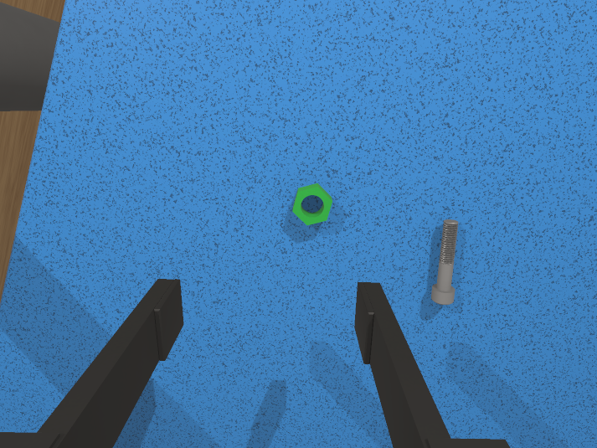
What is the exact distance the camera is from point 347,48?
0.191m

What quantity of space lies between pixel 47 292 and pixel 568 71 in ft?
1.036

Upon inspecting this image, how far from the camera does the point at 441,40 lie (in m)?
0.190

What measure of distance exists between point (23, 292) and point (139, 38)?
167mm

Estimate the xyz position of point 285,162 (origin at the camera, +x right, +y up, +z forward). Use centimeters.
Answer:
(-0.7, 3.3, 20.9)

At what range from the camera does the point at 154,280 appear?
0.231 m

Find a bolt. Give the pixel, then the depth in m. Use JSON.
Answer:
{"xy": [445, 265], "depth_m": 0.214}

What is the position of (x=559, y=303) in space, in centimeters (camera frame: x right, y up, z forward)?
(15.7, -4.8, 23.0)

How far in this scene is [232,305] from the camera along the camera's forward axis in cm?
23.5

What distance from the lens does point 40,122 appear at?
205mm

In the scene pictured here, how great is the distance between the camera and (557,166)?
0.677ft

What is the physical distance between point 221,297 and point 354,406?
0.116 metres

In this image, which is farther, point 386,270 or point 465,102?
point 386,270

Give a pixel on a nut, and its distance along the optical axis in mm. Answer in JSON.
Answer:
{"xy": [316, 214], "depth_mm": 210}

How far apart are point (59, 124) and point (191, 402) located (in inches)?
7.44

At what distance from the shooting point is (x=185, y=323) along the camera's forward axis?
0.784 ft

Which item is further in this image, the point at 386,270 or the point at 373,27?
the point at 386,270

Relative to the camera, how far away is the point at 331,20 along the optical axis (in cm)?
18.8
